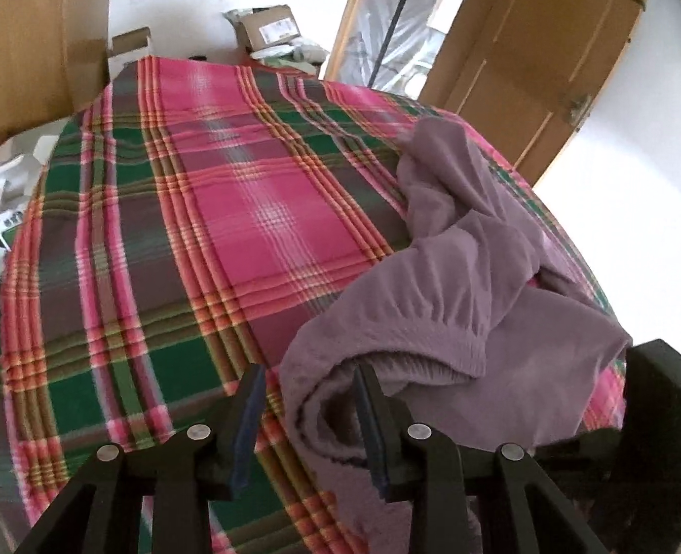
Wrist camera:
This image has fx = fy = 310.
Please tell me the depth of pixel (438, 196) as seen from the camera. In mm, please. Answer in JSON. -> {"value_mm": 280}
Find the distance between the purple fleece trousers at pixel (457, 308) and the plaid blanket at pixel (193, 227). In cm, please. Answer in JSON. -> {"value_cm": 19.9}
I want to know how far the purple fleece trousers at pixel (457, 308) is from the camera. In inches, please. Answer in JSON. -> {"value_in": 7.5}
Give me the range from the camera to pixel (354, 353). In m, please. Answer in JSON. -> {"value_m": 0.144}
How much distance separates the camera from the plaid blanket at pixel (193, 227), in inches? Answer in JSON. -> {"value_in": 8.7}
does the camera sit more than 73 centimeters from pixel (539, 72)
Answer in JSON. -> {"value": true}
